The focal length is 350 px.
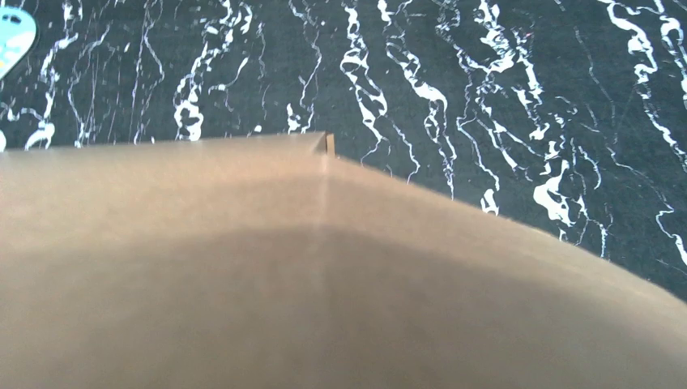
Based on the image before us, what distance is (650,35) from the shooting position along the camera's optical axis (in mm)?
347

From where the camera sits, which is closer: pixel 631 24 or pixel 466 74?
pixel 466 74

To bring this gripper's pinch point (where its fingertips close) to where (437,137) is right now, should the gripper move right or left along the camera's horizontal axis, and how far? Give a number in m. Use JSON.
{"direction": "right", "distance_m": 0.089}

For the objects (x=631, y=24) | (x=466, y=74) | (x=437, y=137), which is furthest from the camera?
(x=631, y=24)

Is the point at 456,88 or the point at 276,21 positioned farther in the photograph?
the point at 276,21

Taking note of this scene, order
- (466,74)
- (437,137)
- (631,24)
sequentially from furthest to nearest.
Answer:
(631,24)
(466,74)
(437,137)

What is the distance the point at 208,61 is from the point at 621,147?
0.384m

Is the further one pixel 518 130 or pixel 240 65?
pixel 240 65

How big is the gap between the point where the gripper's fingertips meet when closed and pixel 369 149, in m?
0.167

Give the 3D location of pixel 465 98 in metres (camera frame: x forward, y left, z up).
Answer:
(0.321, -0.111, 0.091)

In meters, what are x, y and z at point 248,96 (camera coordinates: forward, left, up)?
(0.320, 0.088, 0.093)

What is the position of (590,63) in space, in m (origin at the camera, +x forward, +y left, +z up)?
(0.335, -0.238, 0.130)

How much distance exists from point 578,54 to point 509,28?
0.230 ft

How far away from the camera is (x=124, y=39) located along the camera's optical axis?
34.2 cm

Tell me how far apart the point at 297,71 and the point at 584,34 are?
28.8 centimetres

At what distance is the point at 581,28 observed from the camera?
350 millimetres

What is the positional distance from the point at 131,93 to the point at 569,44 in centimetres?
42.2

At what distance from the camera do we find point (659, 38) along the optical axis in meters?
0.345

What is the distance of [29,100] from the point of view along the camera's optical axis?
0.317m

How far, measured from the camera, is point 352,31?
34.7 centimetres

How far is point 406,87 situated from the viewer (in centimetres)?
32.4

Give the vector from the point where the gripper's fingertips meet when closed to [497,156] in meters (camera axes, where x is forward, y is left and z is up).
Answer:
(0.152, -0.139, 0.054)

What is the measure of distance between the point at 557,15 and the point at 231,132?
34.6 centimetres

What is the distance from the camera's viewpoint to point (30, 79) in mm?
325

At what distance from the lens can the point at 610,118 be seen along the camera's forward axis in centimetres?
31.4

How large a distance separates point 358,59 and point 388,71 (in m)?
0.031
